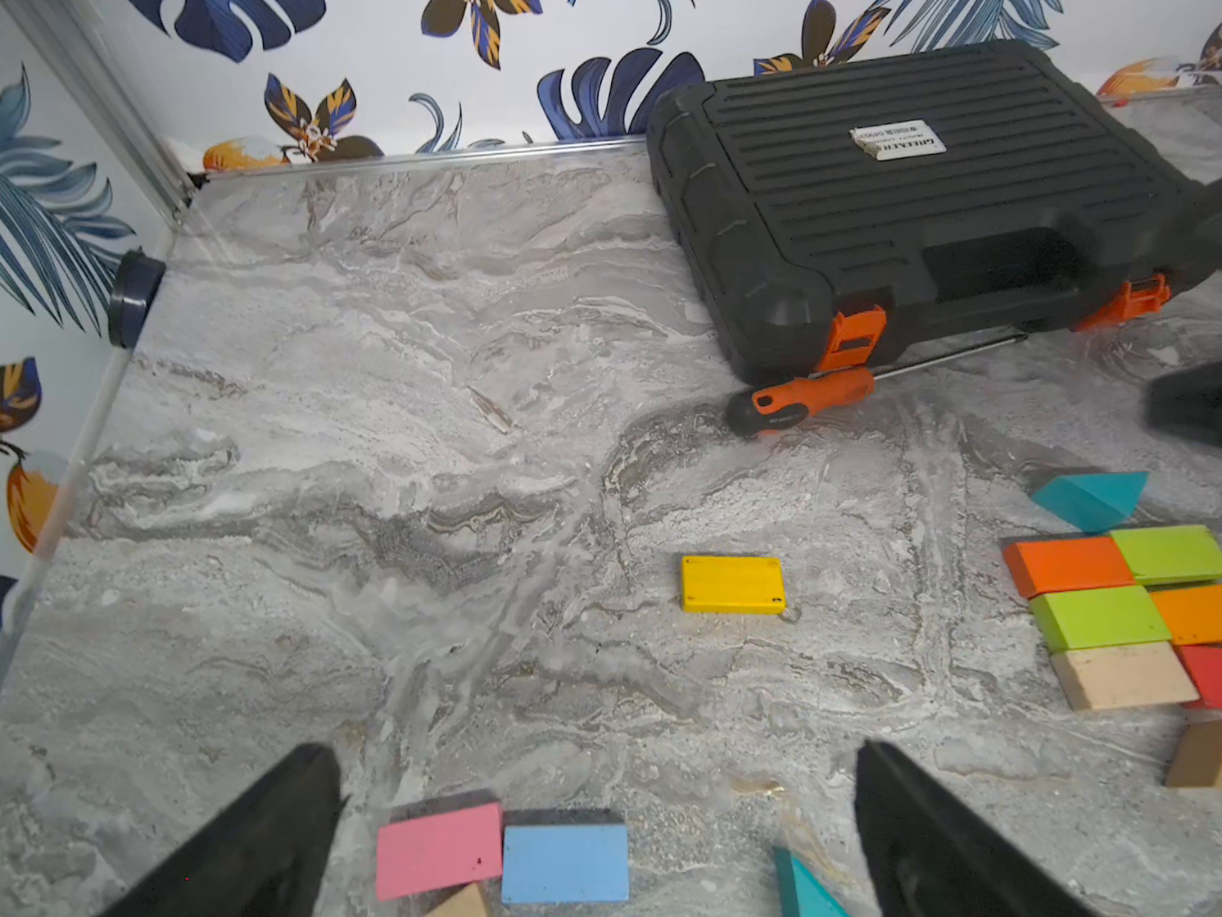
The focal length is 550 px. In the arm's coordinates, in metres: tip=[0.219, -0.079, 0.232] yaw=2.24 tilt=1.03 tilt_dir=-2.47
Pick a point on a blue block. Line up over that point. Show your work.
Blue block: pixel (562, 862)
Where the gripper would land: (599, 816)
Error right in the picture ≈ -0.017 m
Error up in the picture ≈ -0.018 m
Picture right, in the arm's axes = (cos(yaw), sin(yaw)) = (cos(2.24), sin(2.24)) = (-0.620, 0.784)
Picture up, in the arm's axes = (-sin(yaw), cos(yaw)) = (-0.784, -0.620)
Move = error right * picture right + error up * picture up = -0.017 * (-0.620, 0.784) + (-0.018) * (-0.784, -0.620) = (0.025, -0.002) m
Target = tip + move = (0.219, -0.079) + (0.025, -0.002) = (0.244, -0.081) m
Distance to move = sqrt(0.025^2 + (-0.002)^2) = 0.025 m
Lined up before the move (within 0.02 m)? 0.025 >= 0.02, so no
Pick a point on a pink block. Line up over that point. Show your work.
Pink block: pixel (447, 848)
Where the gripper would land: (599, 816)
Error right in the picture ≈ -0.074 m
Error up in the picture ≈ -0.013 m
Picture right, in the arm's axes = (cos(yaw), sin(yaw)) = (cos(2.24), sin(2.24)) = (-0.620, 0.784)
Picture up, in the arm's axes = (-sin(yaw), cos(yaw)) = (-0.784, -0.620)
Move = error right * picture right + error up * picture up = -0.074 * (-0.620, 0.784) + (-0.013) * (-0.784, -0.620) = (0.056, -0.050) m
Target = tip + move = (0.219, -0.079) + (0.056, -0.050) = (0.275, -0.129) m
Distance to move = sqrt(0.056^2 + (-0.050)^2) = 0.075 m
Lined up before the move (within 0.02 m)? 0.075 >= 0.02, so no
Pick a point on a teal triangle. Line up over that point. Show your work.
Teal triangle: pixel (1092, 500)
Where the gripper would land: (599, 816)
Error right in the picture ≈ 0.304 m
Error up in the picture ≈ 0.154 m
Picture right, in the arm's axes = (cos(yaw), sin(yaw)) = (cos(2.24), sin(2.24)) = (-0.620, 0.784)
Picture up, in the arm's axes = (-sin(yaw), cos(yaw)) = (-0.784, -0.620)
Move = error right * picture right + error up * picture up = 0.304 * (-0.620, 0.784) + 0.154 * (-0.784, -0.620) = (-0.309, 0.143) m
Target = tip + move = (0.219, -0.079) + (-0.309, 0.143) = (-0.090, 0.064) m
Distance to move = sqrt((-0.309)^2 + 0.143^2) = 0.340 m
Lined up before the move (within 0.02 m)? 0.340 >= 0.02, so no
